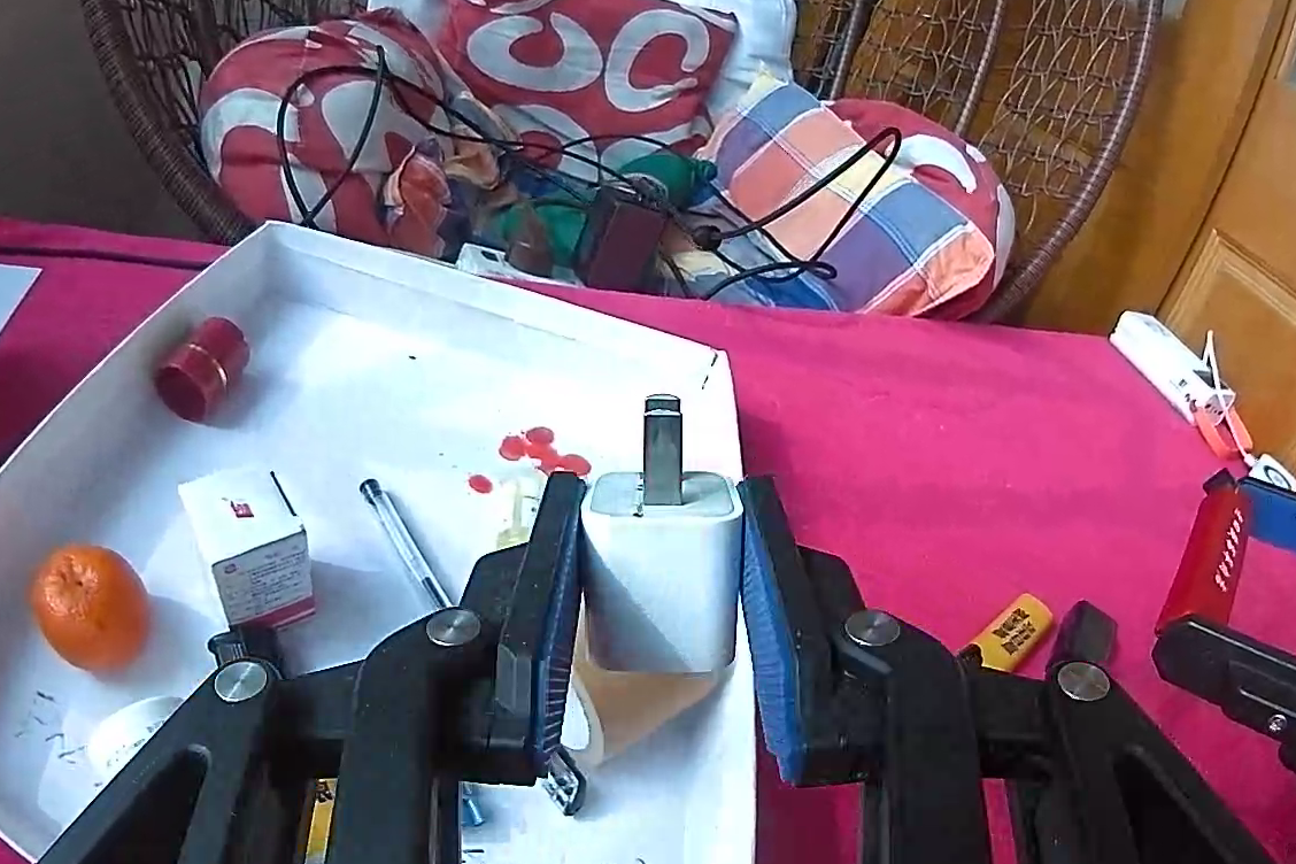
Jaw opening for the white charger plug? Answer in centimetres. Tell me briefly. Close to 2.4 cm.
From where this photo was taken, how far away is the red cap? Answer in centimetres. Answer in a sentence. I'd say 24.2 cm.
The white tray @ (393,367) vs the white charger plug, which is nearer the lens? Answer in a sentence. The white charger plug sits closer.
